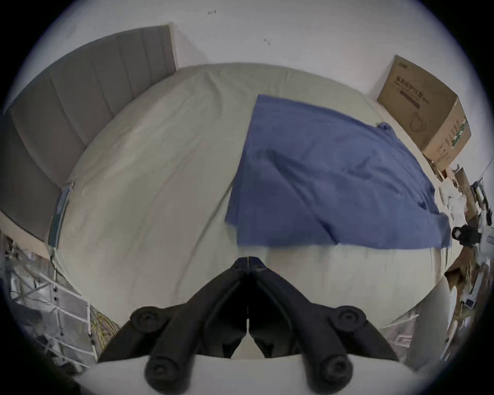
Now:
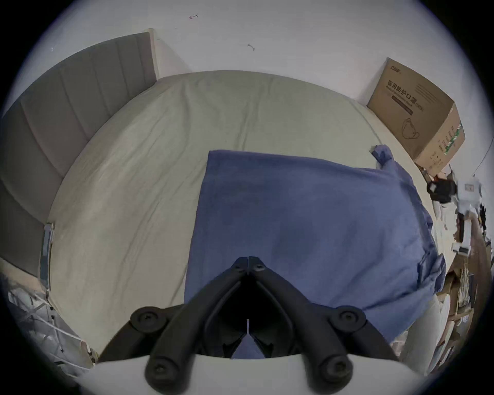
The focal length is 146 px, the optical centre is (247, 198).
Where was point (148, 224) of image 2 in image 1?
[185, 170]
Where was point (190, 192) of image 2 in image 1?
[227, 146]
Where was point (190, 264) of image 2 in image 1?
[228, 201]
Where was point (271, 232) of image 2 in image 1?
[303, 179]
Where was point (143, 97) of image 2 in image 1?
[166, 83]
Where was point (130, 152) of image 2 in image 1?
[162, 120]
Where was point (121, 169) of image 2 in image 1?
[154, 132]
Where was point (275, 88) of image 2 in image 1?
[292, 78]
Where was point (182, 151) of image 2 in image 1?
[216, 118]
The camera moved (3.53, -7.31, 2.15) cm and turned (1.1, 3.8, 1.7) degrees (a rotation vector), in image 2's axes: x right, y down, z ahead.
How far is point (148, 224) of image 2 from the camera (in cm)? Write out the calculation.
Same point in image 1: (185, 170)
Lens distortion: too large to triangulate
Depth ≈ 18.0 cm
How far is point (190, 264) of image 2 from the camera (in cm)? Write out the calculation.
Same point in image 1: (228, 201)
Lens distortion: too large to triangulate
Depth ≈ 16.2 cm
